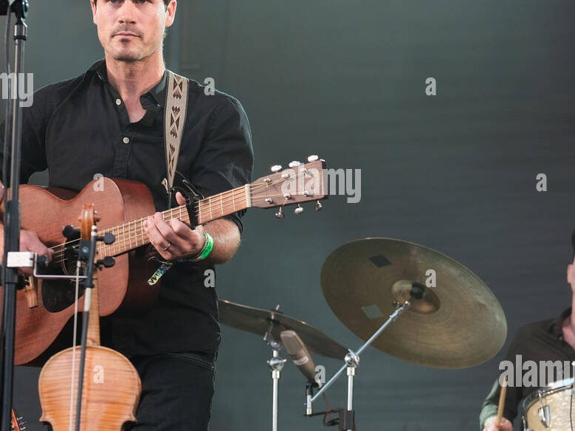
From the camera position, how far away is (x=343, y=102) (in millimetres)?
7330

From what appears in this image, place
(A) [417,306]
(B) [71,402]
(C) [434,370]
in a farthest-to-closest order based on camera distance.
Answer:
(C) [434,370] → (A) [417,306] → (B) [71,402]

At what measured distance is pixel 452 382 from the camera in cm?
709

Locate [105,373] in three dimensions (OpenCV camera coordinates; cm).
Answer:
(-61, 53, 374)

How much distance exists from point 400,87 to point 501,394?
2251mm

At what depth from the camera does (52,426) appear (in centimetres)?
375

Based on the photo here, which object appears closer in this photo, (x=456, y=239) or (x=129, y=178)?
(x=129, y=178)

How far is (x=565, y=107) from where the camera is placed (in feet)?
23.4

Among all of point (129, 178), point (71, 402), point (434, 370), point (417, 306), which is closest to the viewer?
point (71, 402)

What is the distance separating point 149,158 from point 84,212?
0.70m

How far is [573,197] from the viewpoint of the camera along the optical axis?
7.09 metres

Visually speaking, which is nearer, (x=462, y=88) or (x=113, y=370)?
(x=113, y=370)

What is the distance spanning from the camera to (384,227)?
7218 mm

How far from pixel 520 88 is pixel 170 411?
4017 millimetres

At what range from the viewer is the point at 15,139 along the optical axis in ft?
11.8

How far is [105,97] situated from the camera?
15.1ft

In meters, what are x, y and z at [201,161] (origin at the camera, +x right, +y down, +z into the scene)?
(-0.34, -0.21, 4.43)

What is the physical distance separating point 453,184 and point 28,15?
9.67 ft

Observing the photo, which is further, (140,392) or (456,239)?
(456,239)

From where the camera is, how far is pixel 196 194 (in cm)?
420

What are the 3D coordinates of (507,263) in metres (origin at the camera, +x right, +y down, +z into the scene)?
(1.41, 0.31, 7.13)

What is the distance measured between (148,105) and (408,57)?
3.13 metres

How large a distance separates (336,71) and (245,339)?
1854mm
